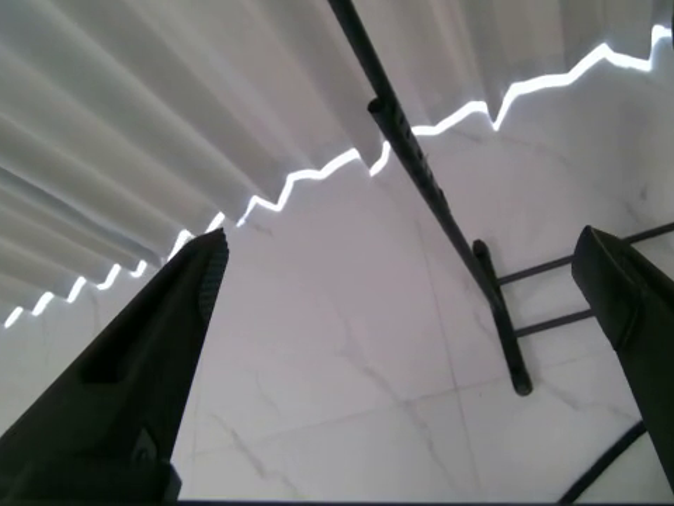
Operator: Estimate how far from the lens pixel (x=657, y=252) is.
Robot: 1.01 metres
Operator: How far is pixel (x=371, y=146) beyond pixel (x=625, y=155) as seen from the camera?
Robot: 0.37 metres
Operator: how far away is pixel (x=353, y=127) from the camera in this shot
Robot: 1.45 metres
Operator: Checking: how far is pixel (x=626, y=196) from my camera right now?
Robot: 1.11 metres
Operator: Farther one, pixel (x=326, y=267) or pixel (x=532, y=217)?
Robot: Pixel (x=326, y=267)
